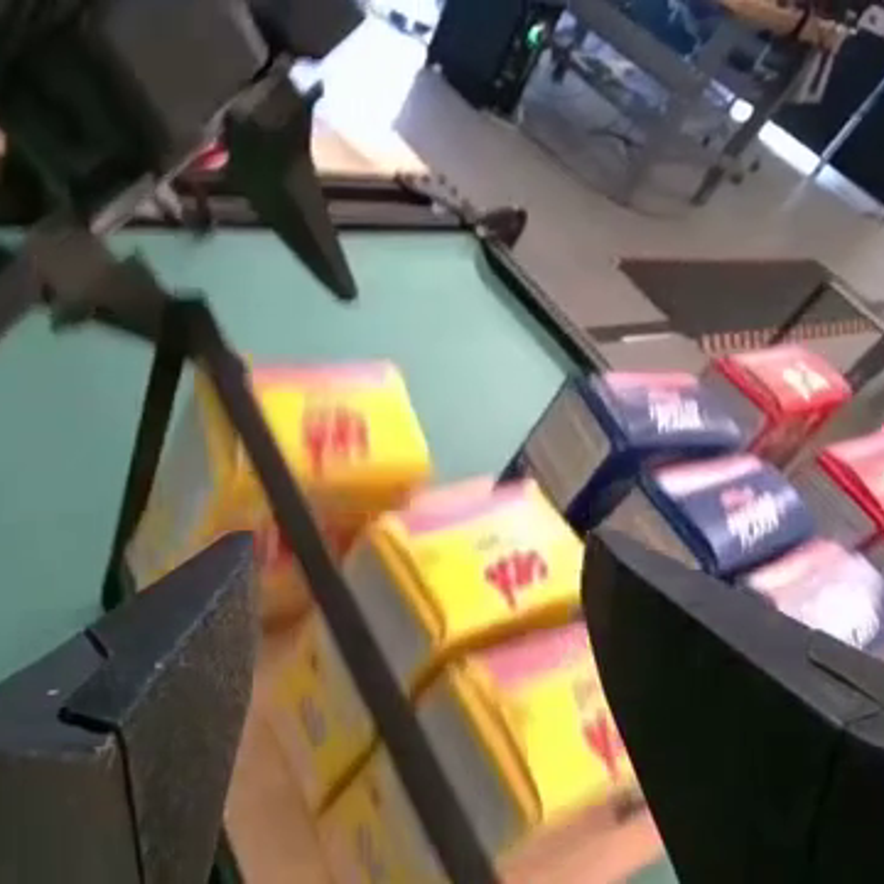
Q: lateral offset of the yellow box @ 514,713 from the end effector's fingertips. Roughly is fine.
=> right 26 mm
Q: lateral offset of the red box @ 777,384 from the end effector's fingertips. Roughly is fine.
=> right 184 mm
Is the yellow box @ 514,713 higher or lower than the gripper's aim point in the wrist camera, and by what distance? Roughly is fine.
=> down 77 mm
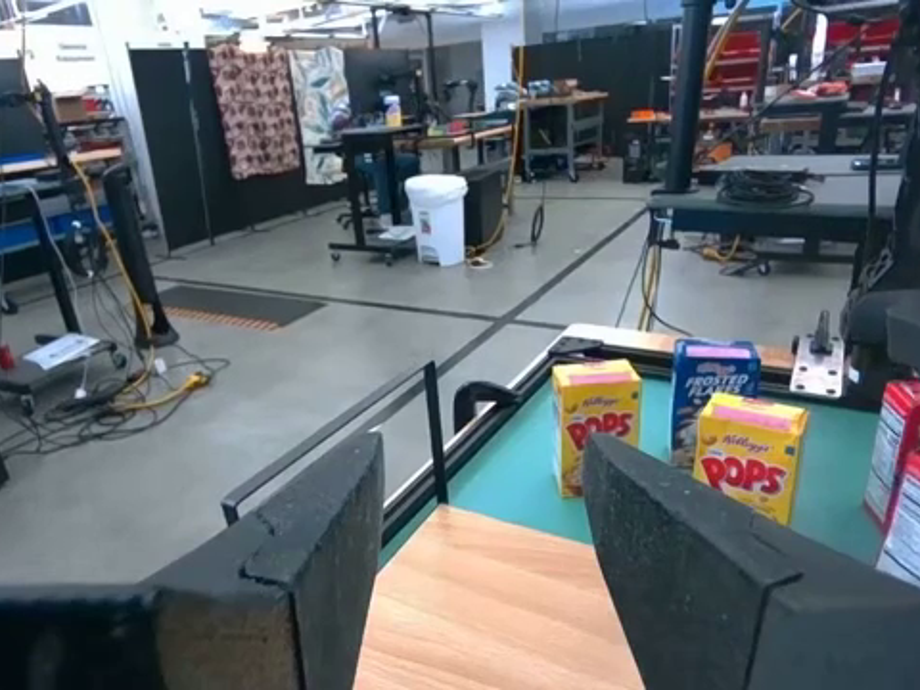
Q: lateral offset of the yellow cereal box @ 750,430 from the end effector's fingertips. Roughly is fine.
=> right 228 mm
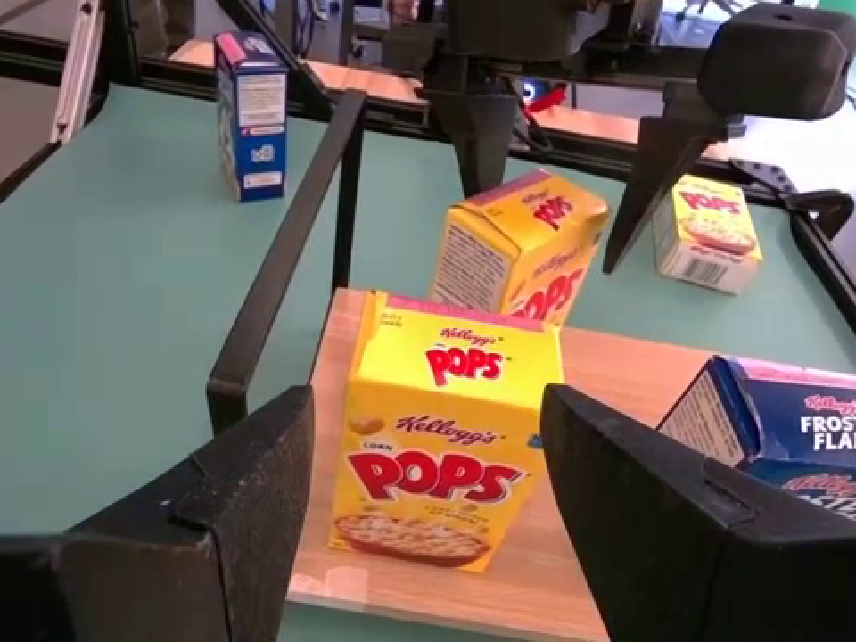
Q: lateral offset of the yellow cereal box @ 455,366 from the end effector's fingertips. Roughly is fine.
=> right 11 mm
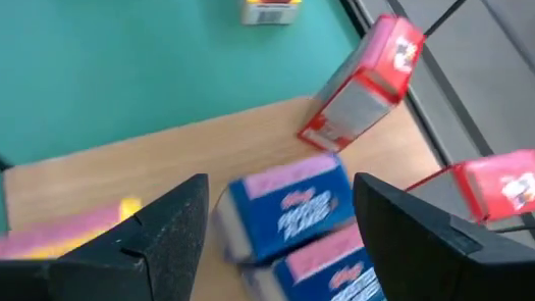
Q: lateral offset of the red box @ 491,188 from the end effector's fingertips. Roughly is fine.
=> right 140 mm
